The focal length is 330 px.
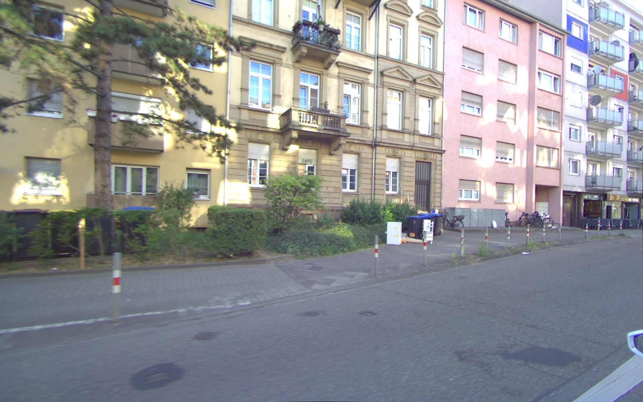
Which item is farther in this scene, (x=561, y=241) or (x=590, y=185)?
(x=590, y=185)

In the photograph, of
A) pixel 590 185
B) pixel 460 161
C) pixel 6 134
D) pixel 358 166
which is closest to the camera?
pixel 6 134

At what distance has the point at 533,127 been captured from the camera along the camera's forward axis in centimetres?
2555

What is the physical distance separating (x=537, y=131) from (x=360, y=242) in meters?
21.7

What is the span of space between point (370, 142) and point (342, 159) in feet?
6.24

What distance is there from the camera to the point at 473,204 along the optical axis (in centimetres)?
2295

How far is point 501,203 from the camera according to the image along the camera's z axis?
80.0 ft

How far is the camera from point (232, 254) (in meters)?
8.34

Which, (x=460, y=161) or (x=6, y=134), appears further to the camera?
(x=460, y=161)

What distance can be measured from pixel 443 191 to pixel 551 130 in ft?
41.6

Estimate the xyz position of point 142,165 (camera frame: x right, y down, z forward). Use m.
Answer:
(-7.57, -1.52, 13.73)

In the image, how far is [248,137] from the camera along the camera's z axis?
621 inches

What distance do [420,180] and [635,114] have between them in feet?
101

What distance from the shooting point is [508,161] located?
80.9ft

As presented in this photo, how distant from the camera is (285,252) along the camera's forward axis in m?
9.11

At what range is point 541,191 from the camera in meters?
28.1

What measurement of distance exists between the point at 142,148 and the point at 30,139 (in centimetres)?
356

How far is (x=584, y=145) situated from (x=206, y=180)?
31709mm

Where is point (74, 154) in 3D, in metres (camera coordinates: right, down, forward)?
(-9.49, -1.77, 12.54)

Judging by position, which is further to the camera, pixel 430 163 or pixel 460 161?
pixel 460 161

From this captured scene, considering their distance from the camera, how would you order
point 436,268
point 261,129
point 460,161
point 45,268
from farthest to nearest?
1. point 460,161
2. point 261,129
3. point 436,268
4. point 45,268

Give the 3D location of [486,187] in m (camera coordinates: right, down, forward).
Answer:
(11.62, -1.07, 23.53)

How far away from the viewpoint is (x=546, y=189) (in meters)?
27.5
